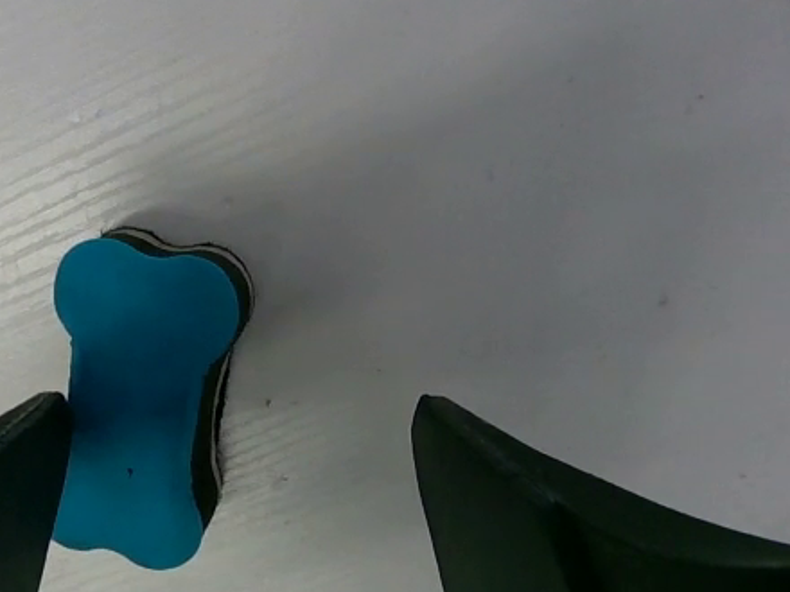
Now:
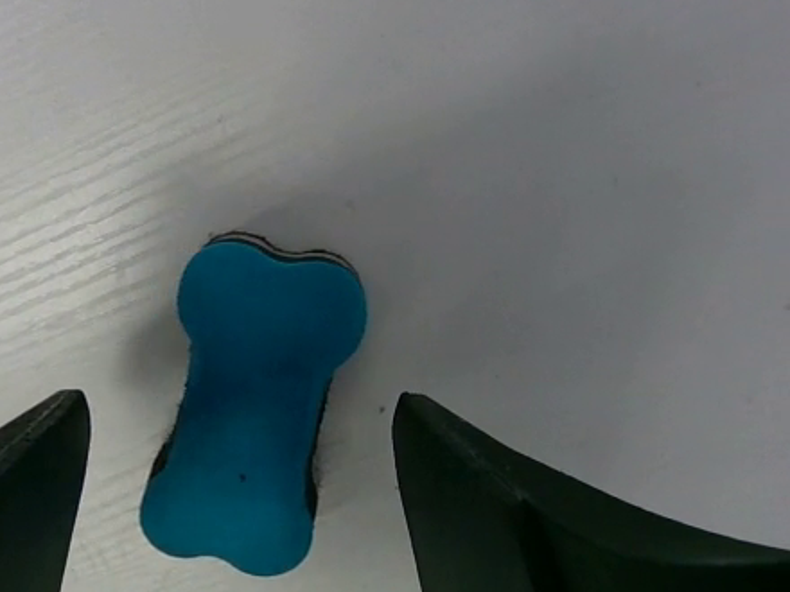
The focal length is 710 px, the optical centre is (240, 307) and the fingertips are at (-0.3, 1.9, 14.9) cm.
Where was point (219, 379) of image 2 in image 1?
[98, 374]
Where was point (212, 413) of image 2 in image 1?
[94, 408]
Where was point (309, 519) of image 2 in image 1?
[202, 512]
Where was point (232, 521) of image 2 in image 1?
[123, 514]
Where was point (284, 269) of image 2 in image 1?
[156, 264]
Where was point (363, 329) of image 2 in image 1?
[243, 323]
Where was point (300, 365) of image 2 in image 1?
[177, 359]
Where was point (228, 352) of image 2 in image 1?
[106, 347]
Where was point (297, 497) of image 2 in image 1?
[184, 491]
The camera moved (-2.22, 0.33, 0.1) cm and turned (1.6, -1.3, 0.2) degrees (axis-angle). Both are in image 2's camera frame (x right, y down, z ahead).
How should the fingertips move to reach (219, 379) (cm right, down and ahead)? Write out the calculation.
In image 1: (98, 374)
Lens distortion: small
With the camera's turn undone = (98, 374) rotated by (-1.6, 1.3, -0.2) degrees = (115, 394)
Parallax in x = 115 − 219 = -104 px
Pixels from centre = 115 − 240 = -125 px
Depth = (focal length × move right − pixels from centre × move ahead) ÷ parallax = (710 × (-2.22) − (-125) × 0.1) ÷ (-104) = (-1576.2 − (-12.5)) ÷ (-104) = -1563.7 ÷ (-104) = 15.0 cm
Right of the camera = (x − centre x) × depth ÷ focal length = (219 − 240) × 15.0 ÷ 710 = -0.4 cm
Down from the camera = (y − centre y) × depth ÷ focal length = (379 − 307) × 15.0 ÷ 710 = 1.5 cm
From the fingertips = (right, down, depth) − fingertips = (-0.4, 1.5, 15.0) − (-0.3, 1.9, 14.9) = (-0.1, -0.4, 0.1) cm
Would closing now pinch that exact spot? yes
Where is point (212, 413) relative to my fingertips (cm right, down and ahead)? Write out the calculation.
In image 1: (94, 408)
Lens distortion: small
With the camera's turn undone = (94, 408) rotated by (-1.6, 1.3, -0.2) degrees = (111, 428)
Parallax in x = 111 − 212 = -101 px
Pixels from centre = 111 − 240 = -129 px
Depth = (focal length × move right − pixels from centre × move ahead) ÷ parallax = (710 × (-2.22) − (-129) × 0.1) ÷ (-101) = (-1576.2 − (-12.9)) ÷ (-101) = -1563.3 ÷ (-101) = 15.5 cm
Right of the camera = (x − centre x) × depth ÷ focal length = (212 − 240) × 15.5 ÷ 710 = -0.6 cm
Down from the camera = (y − centre y) × depth ÷ focal length = (413 − 307) × 15.5 ÷ 710 = 2.3 cm
From the fingertips = (right, down, depth) − fingertips = (-0.6, 2.3, 15.5) − (-0.3, 1.9, 14.9) = (-0.3, 0.4, 0.6) cm
Would closing now pinch that exact spot? yes
